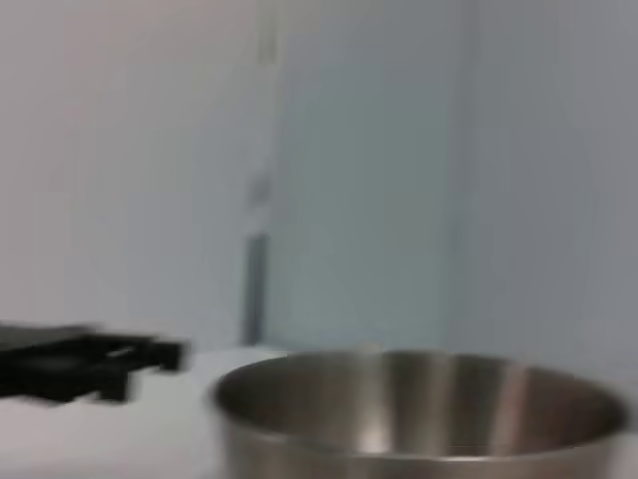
Q1. Let me know the depth of pixel (575, 230). Give it in cm. Tell me briefly.
A1. Along the camera's viewing axis, pixel (575, 230) is 62.4 centimeters out.

Q2. Let me know the depth of pixel (488, 393). Give it in cm. Tell me briefly.
A2. Along the camera's viewing axis, pixel (488, 393) is 42.7 centimeters out.

Q3. Let me know the depth of pixel (243, 80). Give it in cm. Tell me briefly.
A3. Along the camera's viewing axis, pixel (243, 80) is 95.9 centimeters out.

Q4. Let me know the depth of pixel (69, 23). Give it in cm. Tell me briefly.
A4. Along the camera's viewing axis, pixel (69, 23) is 78.4 centimeters out.

